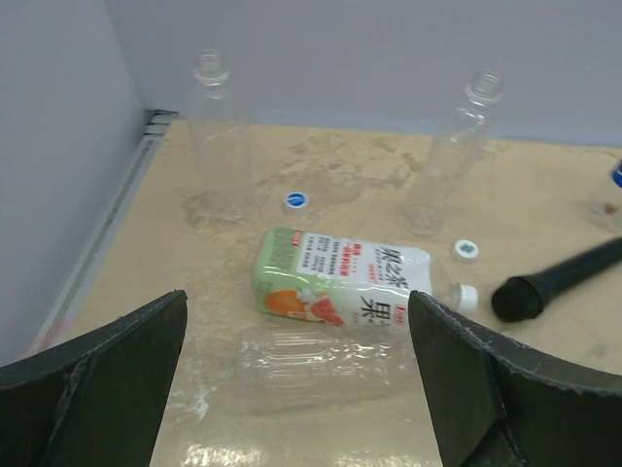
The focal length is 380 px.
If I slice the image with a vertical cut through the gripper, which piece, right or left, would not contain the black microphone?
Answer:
left
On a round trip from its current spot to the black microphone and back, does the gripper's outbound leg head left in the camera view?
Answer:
no
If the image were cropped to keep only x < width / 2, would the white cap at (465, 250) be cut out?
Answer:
yes
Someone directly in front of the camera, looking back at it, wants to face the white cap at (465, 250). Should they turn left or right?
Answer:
left
